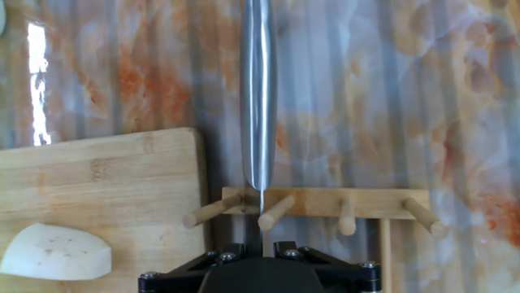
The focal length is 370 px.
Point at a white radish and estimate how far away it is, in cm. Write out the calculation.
Pixel: (53, 252)
Opposite edges: (8, 247), (110, 260)
Size in the image = √((110 − 8)² + (260 − 247)²) = 103 px
Real size ≈ 8.3 cm
Depth = focal length × real size ÷ size in the image = 370 × 8.3 ÷ 103 = 29.8 cm
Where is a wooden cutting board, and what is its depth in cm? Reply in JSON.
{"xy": [114, 186], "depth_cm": 31.9}
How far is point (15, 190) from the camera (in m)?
0.34
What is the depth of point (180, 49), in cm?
32.8
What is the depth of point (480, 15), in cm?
27.4
